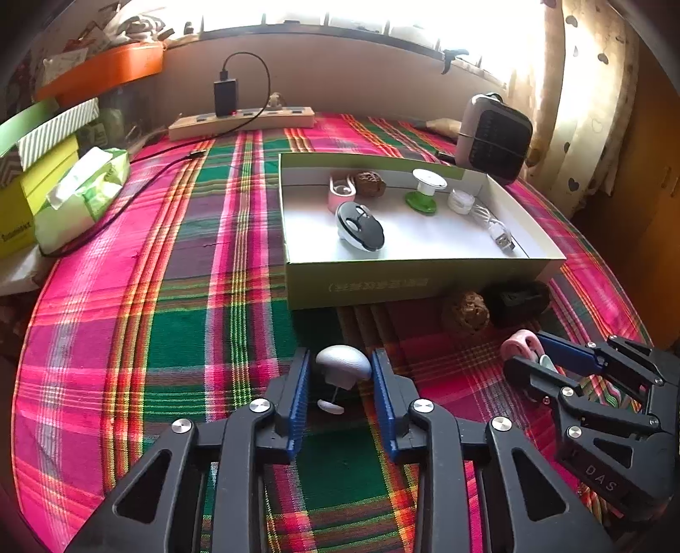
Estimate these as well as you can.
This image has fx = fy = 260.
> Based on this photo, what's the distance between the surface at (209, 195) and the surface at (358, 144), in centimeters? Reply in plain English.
Estimated: 23.1cm.
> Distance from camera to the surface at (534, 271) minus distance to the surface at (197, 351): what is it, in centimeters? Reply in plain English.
4.5cm more distance.
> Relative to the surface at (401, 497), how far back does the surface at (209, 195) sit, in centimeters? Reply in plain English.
12.6cm farther.
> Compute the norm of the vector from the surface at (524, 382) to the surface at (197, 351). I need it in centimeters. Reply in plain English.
It comes to 18.5cm.
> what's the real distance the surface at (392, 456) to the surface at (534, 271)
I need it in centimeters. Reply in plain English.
Looks like 18.5cm.
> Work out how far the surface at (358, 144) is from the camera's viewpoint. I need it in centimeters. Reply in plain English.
Somewhere near 34.0cm.
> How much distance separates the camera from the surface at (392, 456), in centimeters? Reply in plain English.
Somewhere near 6.5cm.
